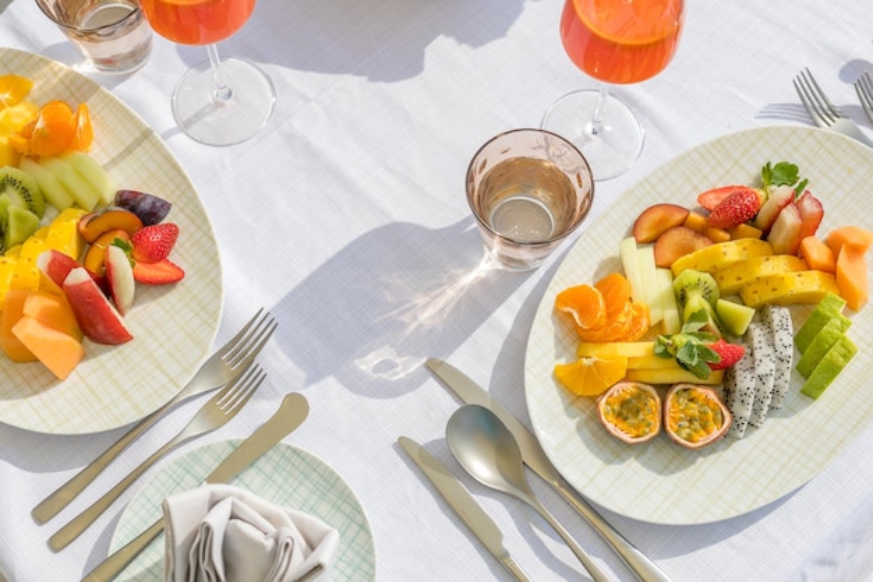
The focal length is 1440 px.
* **the honeydew slice at pixel [650, 284] distance from lens:** 986 millimetres.
* **more distant of the apple slice at pixel [94, 310] / the surface at [855, 11]:** The surface at [855, 11].
* **the silver fork at pixel [195, 387] z distance from camera:** 982 millimetres.
* **estimated depth of the pineapple slice at pixel [788, 288]:** 977 millimetres.
